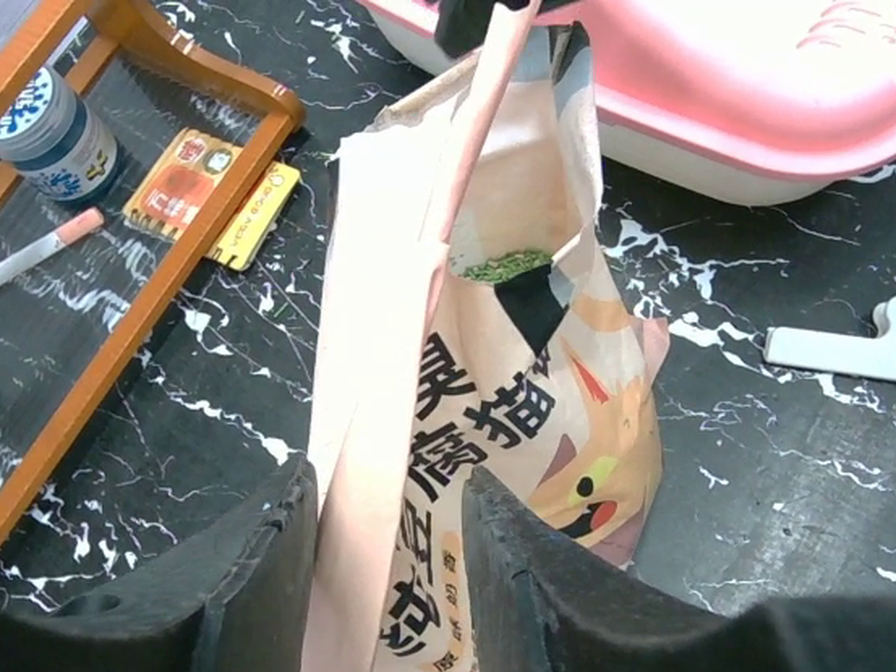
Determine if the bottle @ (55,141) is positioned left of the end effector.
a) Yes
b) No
a)
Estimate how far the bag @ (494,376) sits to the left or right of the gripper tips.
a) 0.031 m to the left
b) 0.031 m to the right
b)
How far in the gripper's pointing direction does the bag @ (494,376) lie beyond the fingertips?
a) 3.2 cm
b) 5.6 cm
b)
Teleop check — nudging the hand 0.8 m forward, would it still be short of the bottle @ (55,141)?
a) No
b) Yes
a)
